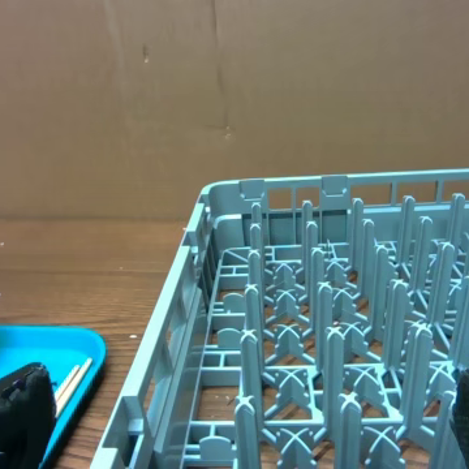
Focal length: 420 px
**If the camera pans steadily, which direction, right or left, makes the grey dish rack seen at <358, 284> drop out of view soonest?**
Left

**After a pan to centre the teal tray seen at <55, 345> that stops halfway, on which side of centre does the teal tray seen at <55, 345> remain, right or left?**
Left

